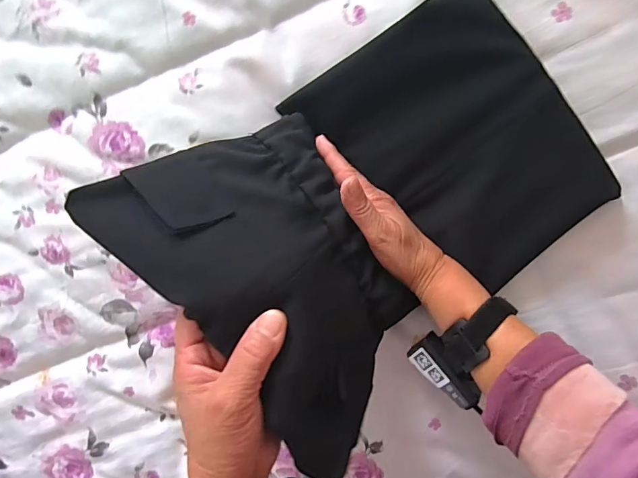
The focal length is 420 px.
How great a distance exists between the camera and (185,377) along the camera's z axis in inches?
10.67

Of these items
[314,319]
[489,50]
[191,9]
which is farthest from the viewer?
[191,9]

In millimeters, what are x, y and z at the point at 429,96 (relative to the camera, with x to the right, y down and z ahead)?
(99, -127, 358)

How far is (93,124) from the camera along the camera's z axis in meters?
0.44

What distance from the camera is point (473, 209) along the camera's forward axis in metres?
0.37

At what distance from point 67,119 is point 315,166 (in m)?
0.27

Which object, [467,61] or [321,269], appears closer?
[321,269]

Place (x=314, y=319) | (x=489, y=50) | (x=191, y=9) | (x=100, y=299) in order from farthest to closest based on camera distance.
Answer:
(x=100, y=299), (x=191, y=9), (x=489, y=50), (x=314, y=319)

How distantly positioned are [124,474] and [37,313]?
0.680 feet

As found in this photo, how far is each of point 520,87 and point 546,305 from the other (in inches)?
8.24

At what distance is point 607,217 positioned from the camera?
14.76 inches

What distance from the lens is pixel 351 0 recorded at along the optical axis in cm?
37.8

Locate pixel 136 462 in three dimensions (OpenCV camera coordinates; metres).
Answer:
(-0.203, 0.252, 0.501)

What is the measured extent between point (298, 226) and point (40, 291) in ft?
1.08

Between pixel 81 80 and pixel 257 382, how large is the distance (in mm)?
359

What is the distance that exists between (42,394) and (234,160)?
37.5 cm

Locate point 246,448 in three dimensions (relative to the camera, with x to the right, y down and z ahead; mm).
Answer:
(-41, 121, 252)

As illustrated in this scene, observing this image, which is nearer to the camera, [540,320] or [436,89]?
[436,89]

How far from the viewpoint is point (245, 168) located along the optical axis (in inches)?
13.05

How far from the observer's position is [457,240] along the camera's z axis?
0.37 meters

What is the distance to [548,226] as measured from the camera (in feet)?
1.18

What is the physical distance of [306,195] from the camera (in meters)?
0.35

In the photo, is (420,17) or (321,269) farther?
(420,17)
